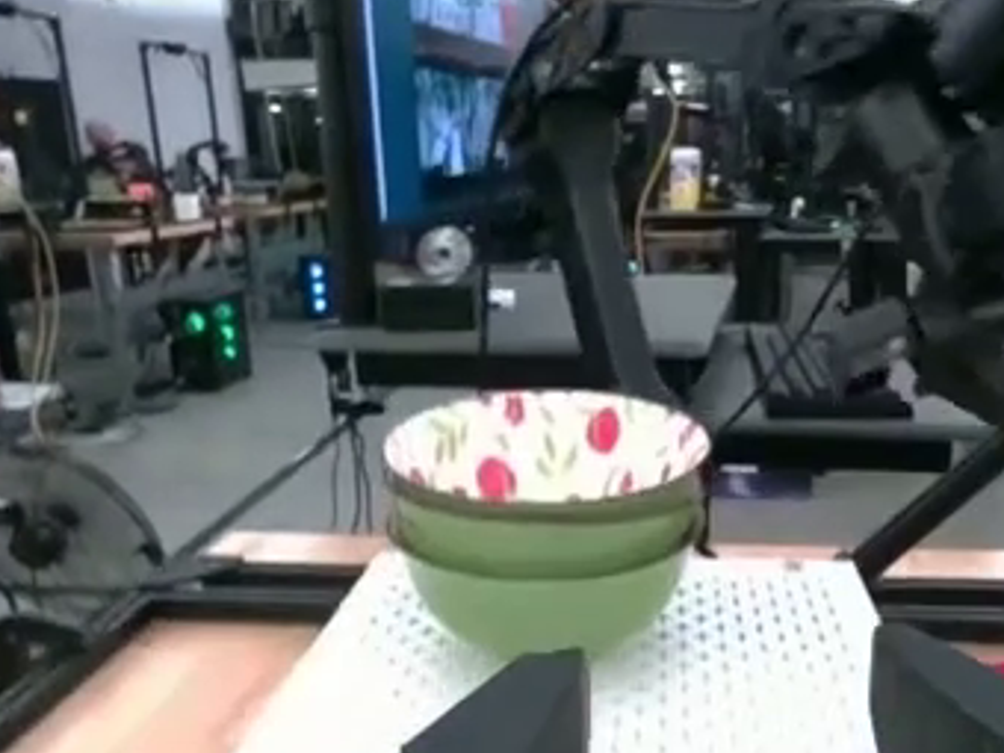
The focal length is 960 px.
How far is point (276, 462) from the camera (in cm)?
388.6
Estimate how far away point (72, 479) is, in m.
2.31
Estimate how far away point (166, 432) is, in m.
4.30
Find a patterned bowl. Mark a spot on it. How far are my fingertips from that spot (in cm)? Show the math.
Where the fingertips would meet: pixel (718, 661), depth ≈ 11.0 cm
Patterned bowl: pixel (509, 456), depth ≈ 40.5 cm
Ahead = object depth - fingertip depth = 40.5 - 11.0 = 29.5 cm
Right of the fingertips ≈ -6.1 cm
Down from the fingertips ≈ -3.5 cm
Total distance = sqrt(ahead^2 + right^2 + down^2) = sqrt(29.5^2 + (-6.1)^2 + (-3.5)^2) = 30.3 cm
